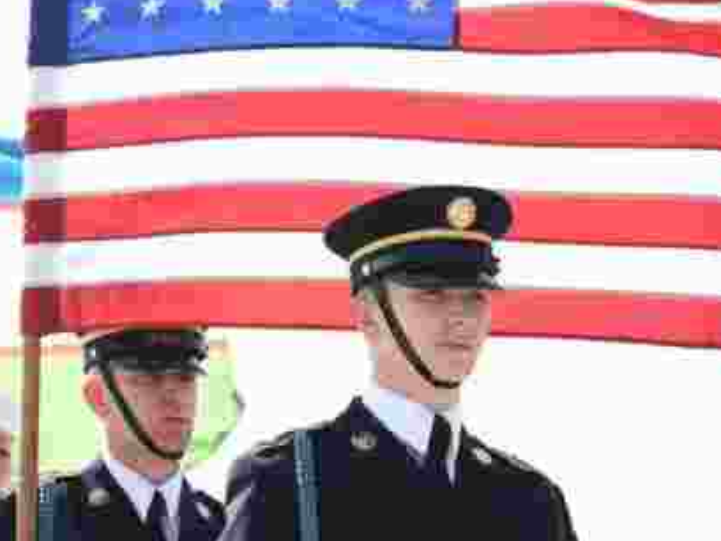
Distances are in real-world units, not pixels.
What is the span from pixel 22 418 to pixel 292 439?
96 centimetres

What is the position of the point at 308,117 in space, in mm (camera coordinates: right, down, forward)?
(-129, -378, 8049)

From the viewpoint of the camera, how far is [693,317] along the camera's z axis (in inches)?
313

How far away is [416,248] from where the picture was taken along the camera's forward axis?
702 cm

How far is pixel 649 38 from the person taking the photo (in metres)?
7.98

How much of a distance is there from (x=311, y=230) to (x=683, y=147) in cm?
93

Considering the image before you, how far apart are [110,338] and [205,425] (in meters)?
3.31

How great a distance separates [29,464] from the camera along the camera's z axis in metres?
7.65

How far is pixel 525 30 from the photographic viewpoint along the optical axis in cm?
802

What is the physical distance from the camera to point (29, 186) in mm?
7963

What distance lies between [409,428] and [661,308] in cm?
124

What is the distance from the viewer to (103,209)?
797 centimetres

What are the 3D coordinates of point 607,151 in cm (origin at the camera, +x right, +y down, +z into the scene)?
(60, -29, 798)

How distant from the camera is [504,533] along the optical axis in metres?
7.01

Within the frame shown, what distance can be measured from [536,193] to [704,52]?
20.8 inches

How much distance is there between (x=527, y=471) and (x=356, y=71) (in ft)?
4.25

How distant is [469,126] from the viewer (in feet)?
26.2

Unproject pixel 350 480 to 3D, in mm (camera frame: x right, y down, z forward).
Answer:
(-20, 444, 6871)
